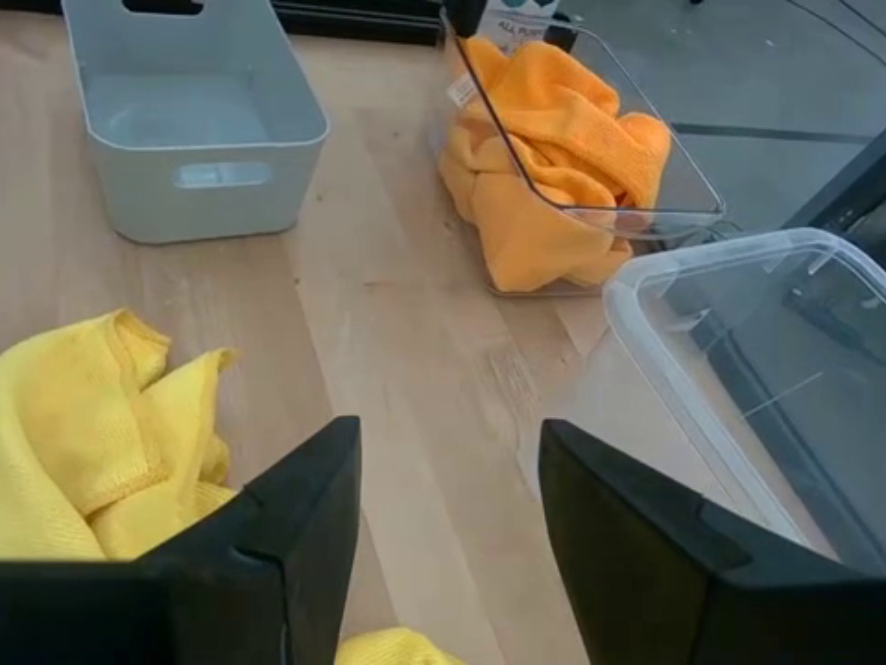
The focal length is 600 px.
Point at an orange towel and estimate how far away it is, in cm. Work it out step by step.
Location: (593, 154)
Opposite edges: (444, 150), (655, 194)
Apparent span = √((655 − 444)² + (194 − 150)²) = 216 px
Physical span ≈ 15.9 cm
Distance from the camera = focal length × physical span ÷ apparent span = 600 × 15.9 ÷ 216 = 44.2 cm
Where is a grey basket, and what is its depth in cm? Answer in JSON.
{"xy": [207, 126], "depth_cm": 45.5}
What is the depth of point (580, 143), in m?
0.413
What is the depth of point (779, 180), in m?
2.450
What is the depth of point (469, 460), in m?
0.348
